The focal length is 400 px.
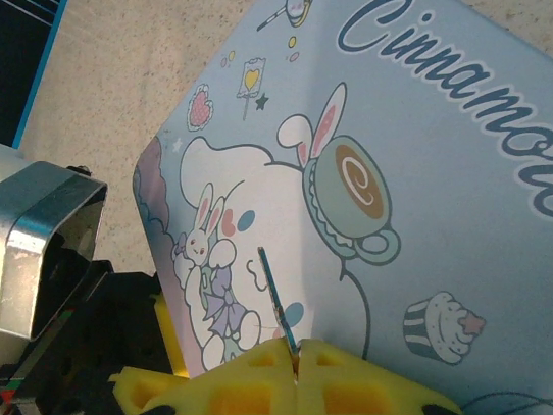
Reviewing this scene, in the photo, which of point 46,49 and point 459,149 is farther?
point 46,49

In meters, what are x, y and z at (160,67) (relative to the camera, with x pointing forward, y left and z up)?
(0.353, 0.101, 0.122)

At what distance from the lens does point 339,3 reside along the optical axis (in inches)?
4.76

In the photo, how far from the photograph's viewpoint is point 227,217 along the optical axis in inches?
5.25

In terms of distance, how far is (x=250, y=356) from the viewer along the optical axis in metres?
0.081

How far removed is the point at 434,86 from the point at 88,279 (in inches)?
6.47

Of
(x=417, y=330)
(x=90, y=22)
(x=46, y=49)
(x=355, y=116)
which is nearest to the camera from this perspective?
(x=417, y=330)

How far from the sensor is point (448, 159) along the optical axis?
88 mm

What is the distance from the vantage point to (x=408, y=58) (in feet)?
0.330

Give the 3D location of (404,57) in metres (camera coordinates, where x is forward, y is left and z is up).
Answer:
(0.101, -0.033, 0.038)

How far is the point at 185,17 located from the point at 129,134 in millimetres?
112

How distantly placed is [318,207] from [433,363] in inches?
1.89

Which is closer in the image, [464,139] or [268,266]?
[464,139]

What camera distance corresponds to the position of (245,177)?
13.2cm

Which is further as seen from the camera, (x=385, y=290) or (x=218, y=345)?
(x=218, y=345)

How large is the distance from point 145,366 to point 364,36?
0.163m

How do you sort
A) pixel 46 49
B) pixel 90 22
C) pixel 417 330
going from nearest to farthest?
pixel 417 330 → pixel 90 22 → pixel 46 49

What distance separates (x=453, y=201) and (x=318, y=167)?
0.039m

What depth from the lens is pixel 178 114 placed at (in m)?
0.169

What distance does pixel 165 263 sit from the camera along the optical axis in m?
0.151

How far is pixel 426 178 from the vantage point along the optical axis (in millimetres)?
90

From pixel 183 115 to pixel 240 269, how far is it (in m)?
0.076

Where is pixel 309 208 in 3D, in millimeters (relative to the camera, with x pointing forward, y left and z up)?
(111, -9, 0)
